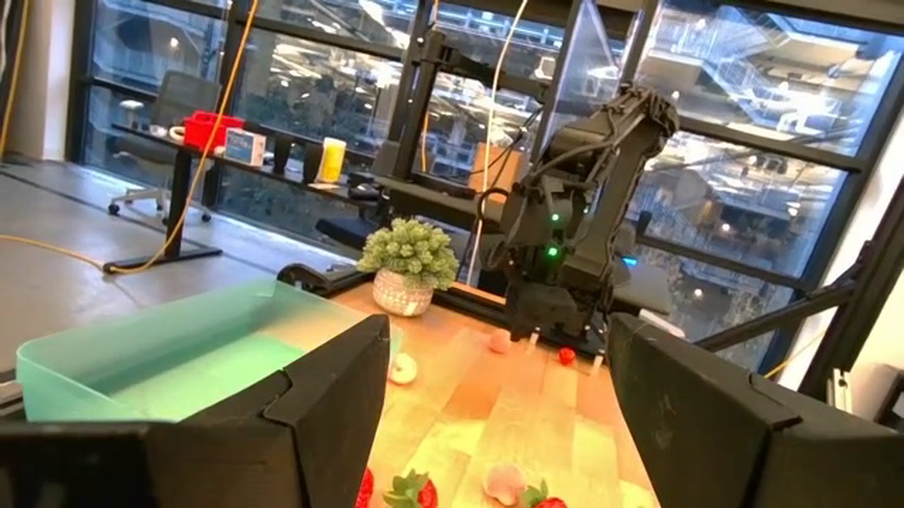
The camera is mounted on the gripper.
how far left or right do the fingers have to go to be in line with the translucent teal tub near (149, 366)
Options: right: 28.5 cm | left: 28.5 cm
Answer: left: 28.5 cm
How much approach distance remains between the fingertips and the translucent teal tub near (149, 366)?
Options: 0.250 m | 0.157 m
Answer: 0.250 m
